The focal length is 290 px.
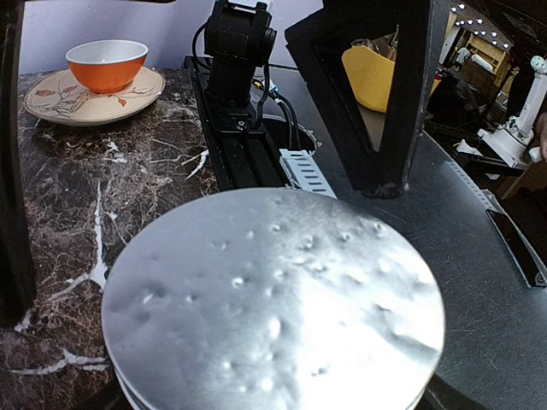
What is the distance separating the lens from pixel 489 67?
3.744m

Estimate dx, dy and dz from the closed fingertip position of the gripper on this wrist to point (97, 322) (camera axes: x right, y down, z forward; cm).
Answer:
(-11.5, 2.4, 7.1)

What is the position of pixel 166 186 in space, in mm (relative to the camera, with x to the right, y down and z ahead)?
(-95, -19, 268)

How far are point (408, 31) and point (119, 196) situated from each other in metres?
0.253

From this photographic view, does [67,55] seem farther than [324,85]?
Yes

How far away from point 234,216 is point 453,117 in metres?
4.075

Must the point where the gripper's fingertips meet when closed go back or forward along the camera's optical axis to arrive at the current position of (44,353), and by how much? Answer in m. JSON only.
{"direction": "forward", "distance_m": 0.043}

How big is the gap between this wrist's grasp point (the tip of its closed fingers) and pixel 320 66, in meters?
0.106

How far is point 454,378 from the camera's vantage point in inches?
7.43

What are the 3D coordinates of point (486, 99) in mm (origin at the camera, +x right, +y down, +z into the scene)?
(3599, -1748, 3634)

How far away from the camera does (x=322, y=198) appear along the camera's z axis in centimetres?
9.4

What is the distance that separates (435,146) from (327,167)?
0.344 m

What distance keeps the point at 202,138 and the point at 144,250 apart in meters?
0.287

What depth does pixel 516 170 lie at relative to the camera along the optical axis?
2.019 feet

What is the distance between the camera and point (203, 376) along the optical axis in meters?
0.047

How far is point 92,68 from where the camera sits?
0.287 meters

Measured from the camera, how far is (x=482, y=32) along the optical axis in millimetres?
3939

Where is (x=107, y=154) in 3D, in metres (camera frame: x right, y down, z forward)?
(-0.170, -0.056, 0.279)

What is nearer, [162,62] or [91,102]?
[91,102]

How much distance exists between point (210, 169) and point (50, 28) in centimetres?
46.4

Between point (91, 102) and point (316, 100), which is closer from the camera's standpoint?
point (316, 100)

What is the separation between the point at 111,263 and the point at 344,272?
0.189 metres

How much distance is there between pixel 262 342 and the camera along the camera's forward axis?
53 mm

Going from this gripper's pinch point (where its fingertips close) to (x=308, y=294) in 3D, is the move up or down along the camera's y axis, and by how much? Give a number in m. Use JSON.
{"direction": "up", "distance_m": 0.034}

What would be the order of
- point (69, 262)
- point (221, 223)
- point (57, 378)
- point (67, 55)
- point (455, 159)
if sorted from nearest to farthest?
1. point (221, 223)
2. point (57, 378)
3. point (69, 262)
4. point (67, 55)
5. point (455, 159)

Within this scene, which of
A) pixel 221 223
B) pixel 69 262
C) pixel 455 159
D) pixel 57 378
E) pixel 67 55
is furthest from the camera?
pixel 455 159

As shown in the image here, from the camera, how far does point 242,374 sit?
4.7 centimetres
